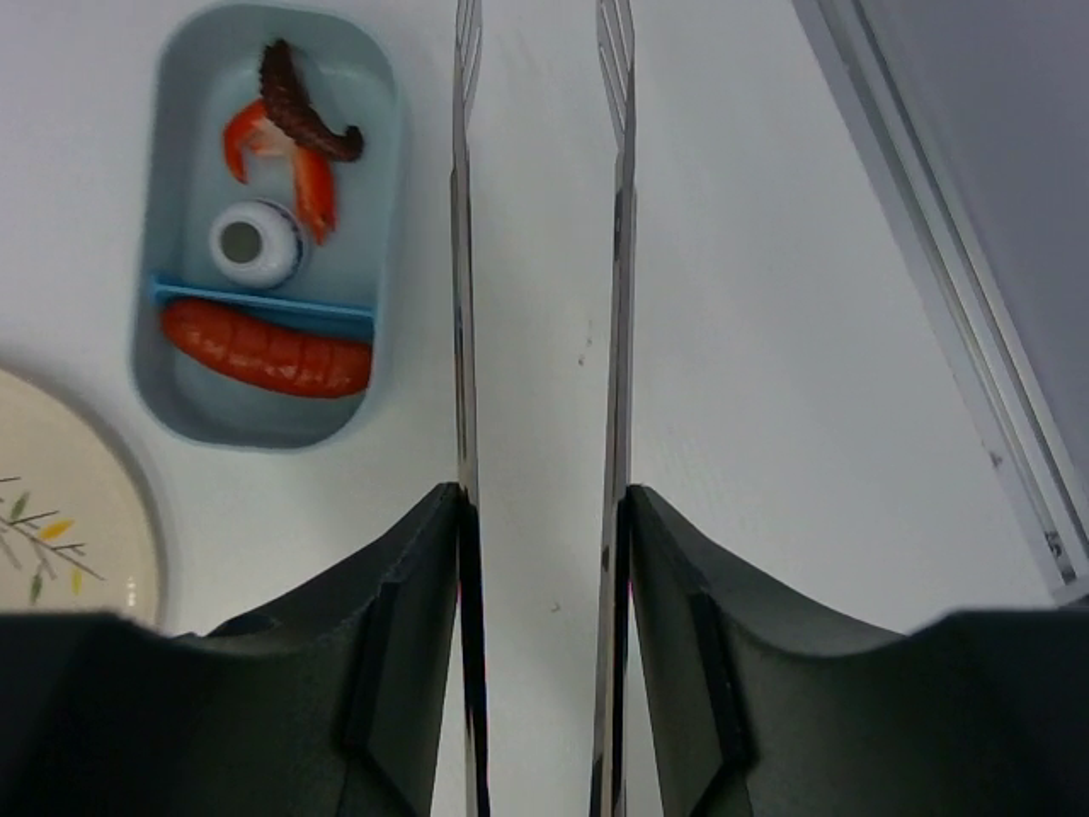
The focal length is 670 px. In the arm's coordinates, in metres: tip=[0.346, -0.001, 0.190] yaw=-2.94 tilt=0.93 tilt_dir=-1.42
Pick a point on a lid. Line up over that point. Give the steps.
Lid: pixel (77, 528)
Where the gripper would land: (524, 475)
Gap right in the image ≈ -0.203 m
Gap up in the image ≈ -0.022 m
Image right, in the arm's axes = (cos(yaw), sin(yaw)) = (cos(-2.94), sin(-2.94)) = (-0.980, -0.200)
Image up, in the arm's axes = (-sin(yaw), cos(yaw)) = (0.200, -0.980)
Move = gap right * image right + gap up * image up = -0.203 * (-0.980, -0.200) + (-0.022) * (0.200, -0.980) = (0.195, 0.062) m
Goal = tip + move = (0.346, -0.001) + (0.195, 0.062) = (0.541, 0.061) m
Distance to move = sqrt(0.195^2 + 0.062^2) = 0.205 m
Already lined up (within 0.02 m)? 0.205 >= 0.02, so no
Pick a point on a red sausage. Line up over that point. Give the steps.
Red sausage: pixel (259, 353)
Where the gripper would land: (524, 475)
Gap right in the image ≈ -0.113 m
Gap up in the image ≈ 0.055 m
Image right, in the arm's axes = (cos(yaw), sin(yaw)) = (cos(-2.94), sin(-2.94)) = (-0.980, -0.200)
Image up, in the arm's axes = (-sin(yaw), cos(yaw)) = (0.200, -0.980)
Move = gap right * image right + gap up * image up = -0.113 * (-0.980, -0.200) + 0.055 * (0.200, -0.980) = (0.122, -0.031) m
Goal = tip + move = (0.346, -0.001) + (0.122, -0.031) = (0.468, -0.032) m
Distance to move = sqrt(0.122^2 + (-0.031)^2) = 0.126 m
Already lined up (within 0.02 m)? 0.126 >= 0.02, so no
